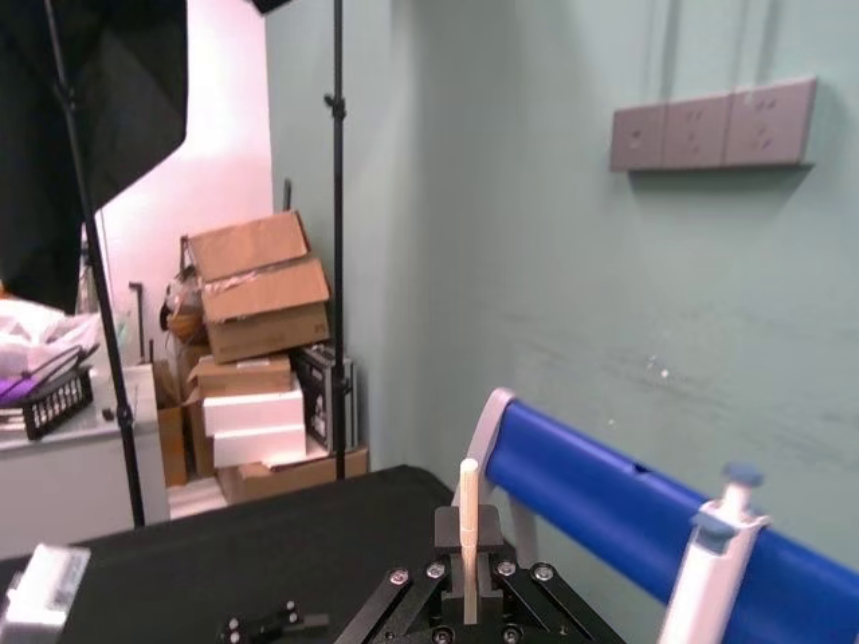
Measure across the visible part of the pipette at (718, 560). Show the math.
Physical size ≈ 3.1 cm
Endpoints: (686, 548), (745, 571)
Apparent size = √((745 − 686)² + (571 − 548)²) = 63 px
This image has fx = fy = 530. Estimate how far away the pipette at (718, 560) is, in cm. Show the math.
Depth = focal length × physical size ÷ apparent size = 530 × 3.1 ÷ 63 = 26.1 cm
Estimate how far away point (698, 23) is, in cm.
67.9
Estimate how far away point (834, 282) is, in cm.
57.9
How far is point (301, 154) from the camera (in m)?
2.122
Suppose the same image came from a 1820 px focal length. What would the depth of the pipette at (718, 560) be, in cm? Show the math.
Depth = focal length × physical size ÷ apparent size = 1820 × 3.1 ÷ 63 = 89.6 cm
